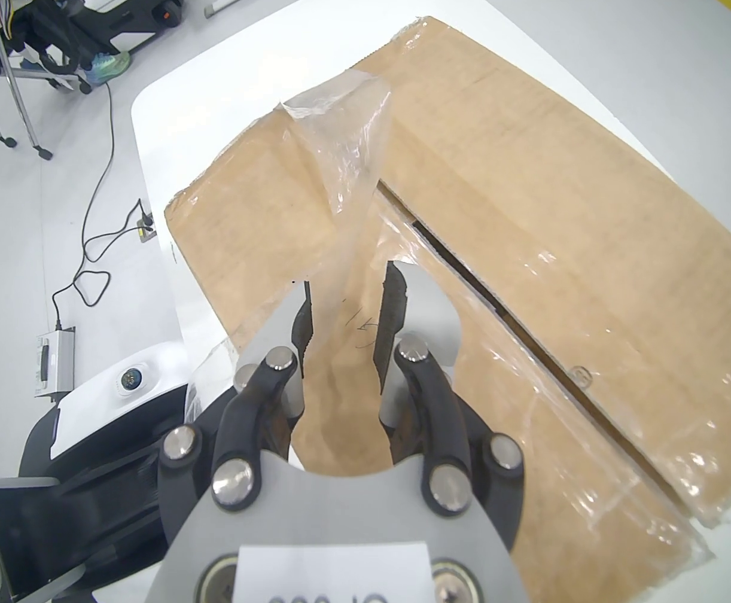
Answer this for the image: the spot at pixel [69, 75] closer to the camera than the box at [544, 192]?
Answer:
no
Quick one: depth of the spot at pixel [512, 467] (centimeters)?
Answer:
7 centimeters
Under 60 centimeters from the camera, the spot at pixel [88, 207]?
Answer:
no
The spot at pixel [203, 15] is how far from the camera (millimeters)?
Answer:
1367 millimeters
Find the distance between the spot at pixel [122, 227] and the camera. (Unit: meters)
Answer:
1.13 meters
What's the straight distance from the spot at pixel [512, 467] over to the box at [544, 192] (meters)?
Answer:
0.14 meters
